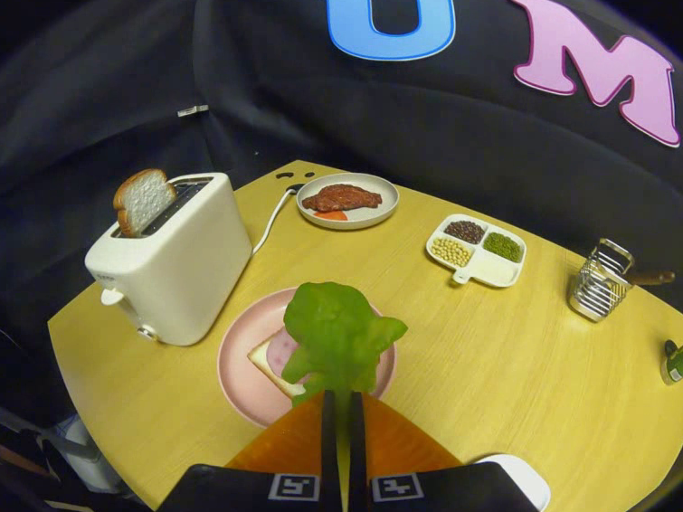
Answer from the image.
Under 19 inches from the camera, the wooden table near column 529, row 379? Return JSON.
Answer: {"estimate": true}
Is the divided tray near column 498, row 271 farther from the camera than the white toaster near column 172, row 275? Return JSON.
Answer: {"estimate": true}
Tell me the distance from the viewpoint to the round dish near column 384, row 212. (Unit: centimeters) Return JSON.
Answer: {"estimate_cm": 51.9}
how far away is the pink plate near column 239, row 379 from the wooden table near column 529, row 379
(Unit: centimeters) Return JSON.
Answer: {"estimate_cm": 34.2}
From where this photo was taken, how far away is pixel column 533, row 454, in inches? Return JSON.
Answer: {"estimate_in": 7.7}
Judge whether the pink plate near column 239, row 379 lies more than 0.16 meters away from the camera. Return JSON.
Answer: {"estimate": true}
